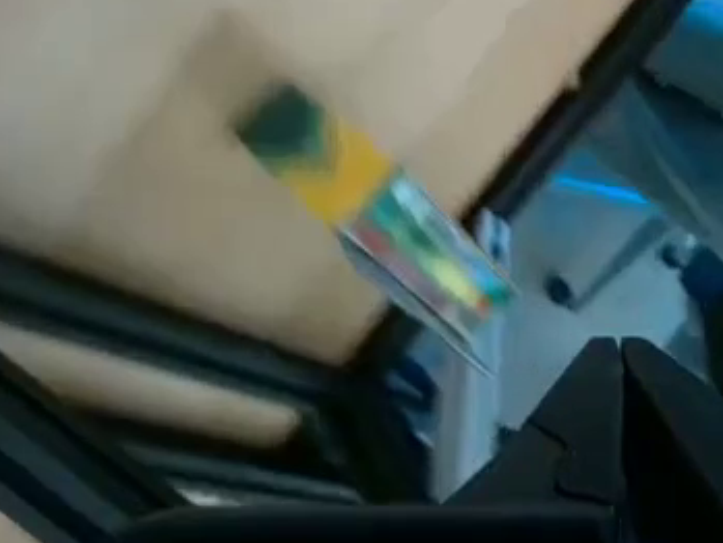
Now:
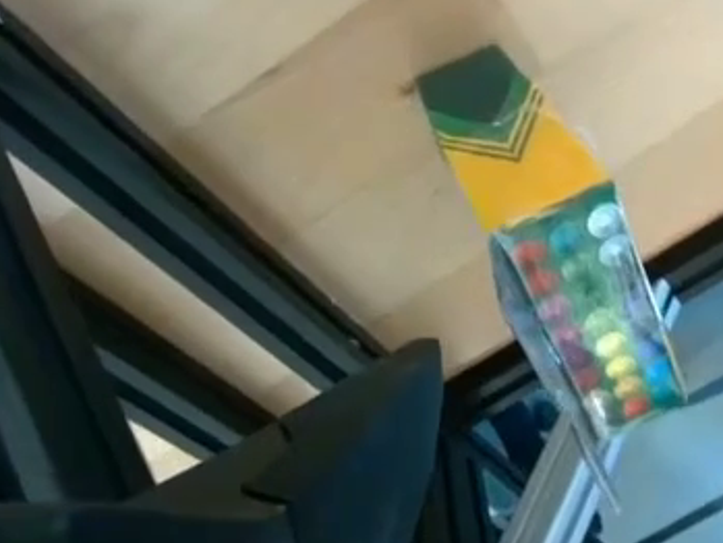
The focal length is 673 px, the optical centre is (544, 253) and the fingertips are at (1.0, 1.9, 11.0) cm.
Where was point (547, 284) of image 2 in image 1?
[387, 249]
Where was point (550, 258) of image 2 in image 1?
[382, 230]
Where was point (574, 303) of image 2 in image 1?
[411, 254]
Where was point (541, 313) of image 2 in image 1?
[392, 271]
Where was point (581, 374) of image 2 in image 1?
[435, 300]
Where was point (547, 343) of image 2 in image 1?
[403, 288]
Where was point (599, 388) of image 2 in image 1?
[451, 304]
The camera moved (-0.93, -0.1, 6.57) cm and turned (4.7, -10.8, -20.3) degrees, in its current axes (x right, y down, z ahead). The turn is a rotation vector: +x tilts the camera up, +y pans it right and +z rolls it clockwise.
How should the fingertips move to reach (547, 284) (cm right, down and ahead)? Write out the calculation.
Same point in image 1: (387, 249)
Lens distortion: small
With the camera's turn undone = (387, 249) rotated by (-4.7, 10.8, 20.3) degrees = (515, 272)
Parallax in x = 515 - 547 = -32 px
Pixels from centre = 515 - 544 = -29 px
Depth = (focal length * move right - pixels from centre * move ahead) / parallax = (673 * (-0.93) - (-29) * 6.57) / (-32) = (-625.89 - (-190.53)) / (-32) = -435.36 / (-32) = 13.6 cm
Right of the camera = (x - centre x) * depth / focal length = (547 - 544) * 13.6 / 673 = 0.1 cm
Down from the camera = (y - centre y) * depth / focal length = (284 - 253) * 13.6 / 673 = 0.6 cm
Offset = (right, down, depth) - fingertips = (0.1, 0.6, 13.6) - (1.0, 1.9, 11.0) = (-0.9, -1.3, 2.6) cm
Between the fingers? no
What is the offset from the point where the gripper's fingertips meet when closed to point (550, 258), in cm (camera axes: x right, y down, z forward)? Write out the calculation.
Same point in image 1: (382, 230)
Lens distortion: small
With the camera's turn undone = (382, 230) rotated by (-4.7, 10.8, 20.3) degrees = (517, 253)
Parallax in x = 517 - 550 = -33 px
Pixels from centre = 517 - 544 = -27 px
Depth = (focal length * move right - pixels from centre * move ahead) / parallax = (673 * (-0.93) - (-27) * 6.57) / (-33) = (-625.89 - (-177.39)) / (-33) = -448.5 / (-33) = 13.6 cm
Right of the camera = (x - centre x) * depth / focal length = (550 - 544) * 13.6 / 673 = 0.1 cm
Down from the camera = (y - centre y) * depth / focal length = (258 - 253) * 13.6 / 673 = 0.1 cm
Offset = (right, down, depth) - fingertips = (0.1, 0.1, 13.6) - (1.0, 1.9, 11.0) = (-0.9, -1.8, 2.6) cm
Between the fingers? no
